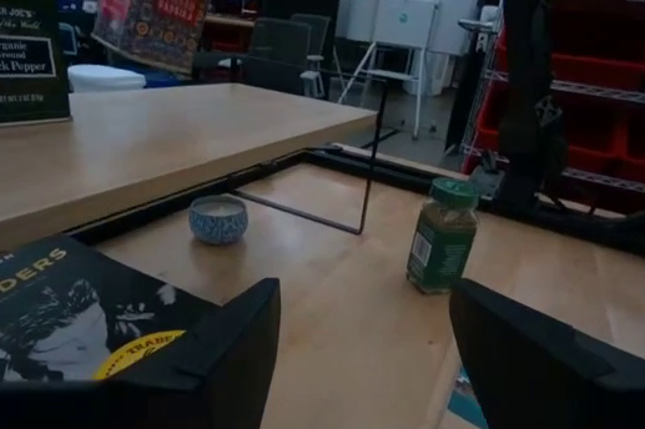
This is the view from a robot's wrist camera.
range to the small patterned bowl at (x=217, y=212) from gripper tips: 34 centimetres
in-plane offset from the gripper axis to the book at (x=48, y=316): 20 centimetres to the left, then 9 centimetres down
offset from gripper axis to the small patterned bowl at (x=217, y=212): 13 centimetres to the left, then 8 centimetres down
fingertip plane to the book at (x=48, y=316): 13 centimetres
